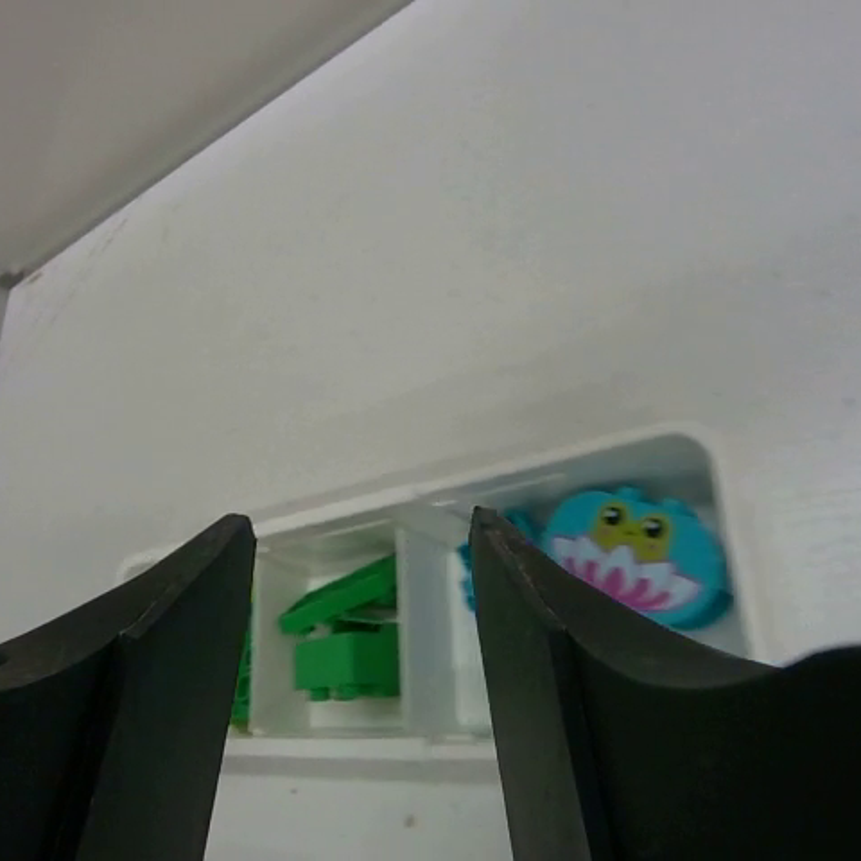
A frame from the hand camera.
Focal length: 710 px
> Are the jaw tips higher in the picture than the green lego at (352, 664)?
yes
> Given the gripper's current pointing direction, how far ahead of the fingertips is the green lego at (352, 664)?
2.7 centimetres
